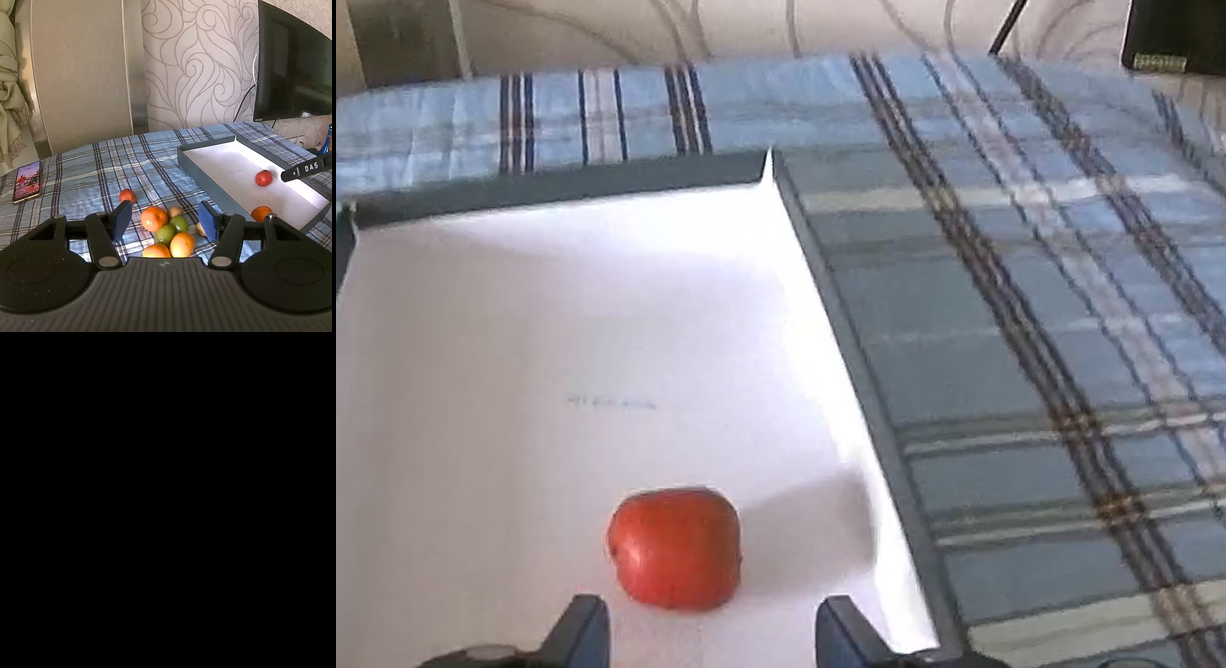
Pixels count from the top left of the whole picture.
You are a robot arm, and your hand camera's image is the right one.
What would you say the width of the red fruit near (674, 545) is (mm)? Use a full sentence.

The physical width of the red fruit near (674, 545) comes out to 34 millimeters.

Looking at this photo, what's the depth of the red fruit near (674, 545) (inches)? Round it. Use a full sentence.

The camera sees the red fruit near (674, 545) at a depth of 9 inches.

